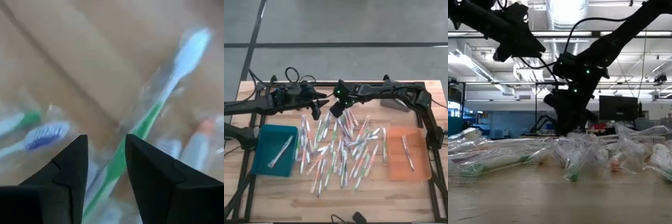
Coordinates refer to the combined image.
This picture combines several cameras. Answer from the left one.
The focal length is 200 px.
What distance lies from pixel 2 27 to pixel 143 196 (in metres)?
0.159

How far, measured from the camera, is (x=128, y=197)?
133mm

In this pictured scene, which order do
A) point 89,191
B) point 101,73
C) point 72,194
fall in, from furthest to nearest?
1. point 101,73
2. point 89,191
3. point 72,194

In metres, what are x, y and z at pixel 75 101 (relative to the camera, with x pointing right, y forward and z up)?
(-0.026, 0.143, 0.008)

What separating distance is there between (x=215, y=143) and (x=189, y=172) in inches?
3.13

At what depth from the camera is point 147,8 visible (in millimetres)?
152

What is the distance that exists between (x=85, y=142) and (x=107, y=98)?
0.183 feet

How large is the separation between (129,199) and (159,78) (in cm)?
8.3

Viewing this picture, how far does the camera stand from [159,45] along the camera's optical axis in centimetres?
14.7

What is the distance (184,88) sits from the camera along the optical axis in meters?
0.142

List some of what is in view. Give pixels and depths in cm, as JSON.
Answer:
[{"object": "green-and-white toothbrush", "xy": [161, 106], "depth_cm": 13.9}]

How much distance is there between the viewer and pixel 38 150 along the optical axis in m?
0.138

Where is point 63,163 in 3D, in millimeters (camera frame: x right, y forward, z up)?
(-17, 71, -18)

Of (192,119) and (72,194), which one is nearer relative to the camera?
(72,194)

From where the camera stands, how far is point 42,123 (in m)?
0.138

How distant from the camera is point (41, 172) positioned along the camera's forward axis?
0.209 feet

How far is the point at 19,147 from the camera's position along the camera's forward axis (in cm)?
13.7

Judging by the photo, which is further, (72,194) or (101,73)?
(101,73)
